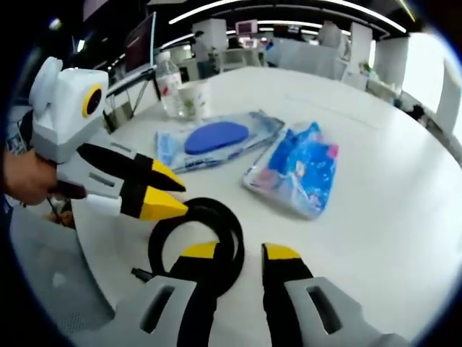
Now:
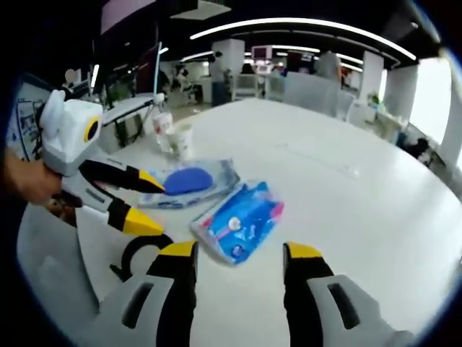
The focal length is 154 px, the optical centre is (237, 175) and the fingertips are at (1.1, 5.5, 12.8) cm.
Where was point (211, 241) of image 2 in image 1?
[275, 193]
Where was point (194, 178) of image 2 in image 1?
[225, 132]
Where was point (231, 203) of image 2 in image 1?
[282, 150]
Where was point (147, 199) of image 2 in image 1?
[169, 163]
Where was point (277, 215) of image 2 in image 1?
[335, 158]
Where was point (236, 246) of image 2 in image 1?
[310, 194]
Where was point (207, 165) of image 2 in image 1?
[234, 118]
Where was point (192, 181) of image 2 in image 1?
[223, 134]
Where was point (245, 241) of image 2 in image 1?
[318, 187]
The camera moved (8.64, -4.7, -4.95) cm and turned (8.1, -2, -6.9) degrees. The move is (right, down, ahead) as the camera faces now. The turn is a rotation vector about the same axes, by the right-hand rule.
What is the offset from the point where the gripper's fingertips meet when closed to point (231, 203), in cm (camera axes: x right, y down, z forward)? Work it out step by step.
Match in image 1: (282, 150)
Lens distortion: small
Without the rotation = (282, 150) rotated by (-8.1, 2, 6.9) degrees = (289, 178)
Disparity in x = 289 − 231 = 58 px
Pixels from centre = 289 − 237 = 52 px
Depth = (focal length × move right − pixels from centre × move ahead) / disparity = (154 × 8.64 − 52 × (-4.95)) / 58 = (1330.56 − (-257.4)) / 58 = 1587.96 / 58 = 27.4 cm
Right of the camera = (x − centre x) × depth / focal length = (231 − 237) × 27.4 / 154 = -1.1 cm
Down from the camera = (y − centre y) × depth / focal length = (203 − 175) × 27.4 / 154 = 5.0 cm
Offset = (right, down, depth) − fingertips = (-1.1, 5.0, 27.4) − (1.1, 5.5, 12.8) = (-2.2, -0.5, 14.6) cm
Between the fingers? no
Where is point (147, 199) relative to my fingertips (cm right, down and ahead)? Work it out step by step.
Match in image 1: (169, 163)
Lens distortion: too large to triangulate
Depth ≈ 27.3 cm
Right of the camera ≈ -18.5 cm
Down from the camera ≈ 4.8 cm
Offset = (right, down, depth) − fingertips = (-18.5, 4.8, 27.3) − (1.1, 5.5, 12.8) = (-19.6, -0.7, 14.5) cm
Between the fingers? no
